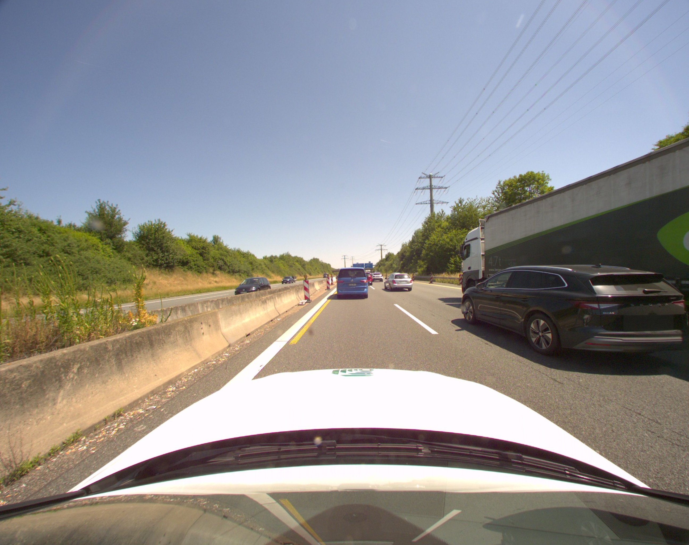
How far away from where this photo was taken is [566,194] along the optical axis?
293 inches

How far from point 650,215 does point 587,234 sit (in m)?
1.48

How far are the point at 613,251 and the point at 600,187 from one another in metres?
1.62

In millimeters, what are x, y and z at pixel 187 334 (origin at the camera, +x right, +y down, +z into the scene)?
(-2729, 1050, 4342)

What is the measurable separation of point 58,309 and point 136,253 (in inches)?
1537

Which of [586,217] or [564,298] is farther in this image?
[586,217]

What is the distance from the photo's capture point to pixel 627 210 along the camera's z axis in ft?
19.2

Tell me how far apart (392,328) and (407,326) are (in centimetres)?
45

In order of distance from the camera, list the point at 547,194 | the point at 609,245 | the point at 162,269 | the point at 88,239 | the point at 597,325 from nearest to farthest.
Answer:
the point at 597,325 < the point at 609,245 < the point at 547,194 < the point at 88,239 < the point at 162,269

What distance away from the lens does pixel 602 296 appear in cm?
376

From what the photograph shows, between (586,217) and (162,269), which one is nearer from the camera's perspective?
(586,217)

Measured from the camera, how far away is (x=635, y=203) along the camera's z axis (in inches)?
223

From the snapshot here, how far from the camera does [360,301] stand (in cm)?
1387

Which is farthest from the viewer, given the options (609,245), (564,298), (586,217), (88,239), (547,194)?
(88,239)

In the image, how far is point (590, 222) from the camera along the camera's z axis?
6.73 meters

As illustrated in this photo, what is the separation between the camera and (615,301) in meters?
3.72

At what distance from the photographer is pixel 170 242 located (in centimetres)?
3864

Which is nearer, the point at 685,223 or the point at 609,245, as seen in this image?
the point at 685,223

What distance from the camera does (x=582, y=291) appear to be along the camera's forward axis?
409cm

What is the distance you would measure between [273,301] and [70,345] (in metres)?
6.49

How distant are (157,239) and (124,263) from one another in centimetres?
878

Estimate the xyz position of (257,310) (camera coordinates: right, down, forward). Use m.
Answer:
(-2.75, 1.15, 7.68)

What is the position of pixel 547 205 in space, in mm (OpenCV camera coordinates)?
(6288, -2043, 8167)
